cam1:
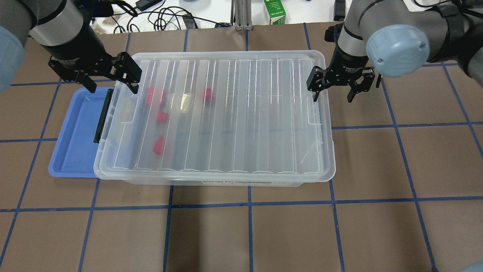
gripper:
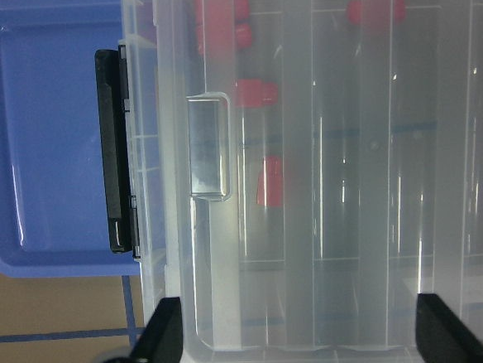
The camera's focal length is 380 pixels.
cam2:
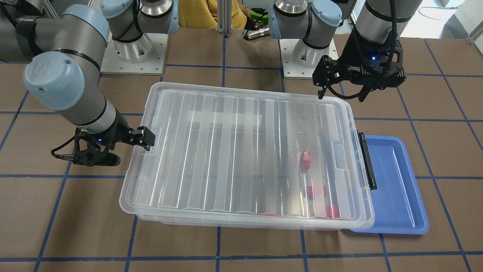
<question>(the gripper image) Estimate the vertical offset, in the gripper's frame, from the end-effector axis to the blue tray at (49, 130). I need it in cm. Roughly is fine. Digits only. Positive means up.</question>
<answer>6</answer>
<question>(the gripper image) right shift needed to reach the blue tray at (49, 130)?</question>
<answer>No.</answer>
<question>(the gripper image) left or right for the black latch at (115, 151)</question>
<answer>left</answer>
